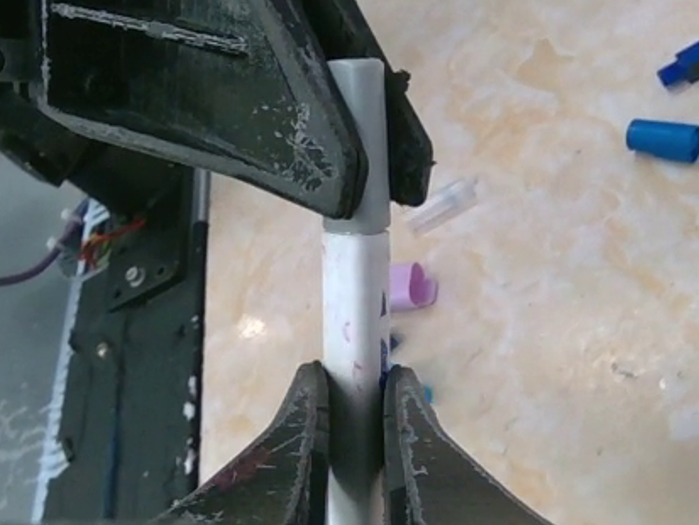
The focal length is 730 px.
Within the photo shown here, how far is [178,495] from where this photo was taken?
0.398 metres

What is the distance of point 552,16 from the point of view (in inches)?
16.41

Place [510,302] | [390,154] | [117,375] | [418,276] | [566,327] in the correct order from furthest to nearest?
1. [117,375]
2. [418,276]
3. [510,302]
4. [566,327]
5. [390,154]

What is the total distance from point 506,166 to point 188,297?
0.222 m

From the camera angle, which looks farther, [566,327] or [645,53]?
[645,53]

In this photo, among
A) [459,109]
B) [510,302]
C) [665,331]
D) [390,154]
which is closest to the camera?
[390,154]

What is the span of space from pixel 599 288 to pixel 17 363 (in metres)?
0.430

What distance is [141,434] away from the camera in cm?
43.8

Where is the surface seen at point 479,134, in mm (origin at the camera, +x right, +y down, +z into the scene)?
(72, -70, 403)

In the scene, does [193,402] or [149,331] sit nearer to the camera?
[193,402]

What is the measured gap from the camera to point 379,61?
0.423ft

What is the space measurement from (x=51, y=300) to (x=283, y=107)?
489 millimetres

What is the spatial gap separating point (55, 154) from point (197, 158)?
37.0cm

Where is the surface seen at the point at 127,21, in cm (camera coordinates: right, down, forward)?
(-4.3, -4.7, 14.6)

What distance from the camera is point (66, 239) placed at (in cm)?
59.8

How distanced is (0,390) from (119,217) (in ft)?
0.503

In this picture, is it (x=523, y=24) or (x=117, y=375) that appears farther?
(x=117, y=375)

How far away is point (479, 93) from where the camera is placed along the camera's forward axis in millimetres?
420

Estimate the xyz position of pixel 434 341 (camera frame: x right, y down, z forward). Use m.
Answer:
(0.041, 0.038, 0.353)

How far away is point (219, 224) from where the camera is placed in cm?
50.2

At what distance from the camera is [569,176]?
35.4 centimetres

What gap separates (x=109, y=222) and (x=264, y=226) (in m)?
0.162

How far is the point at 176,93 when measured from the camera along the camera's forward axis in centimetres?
15.1
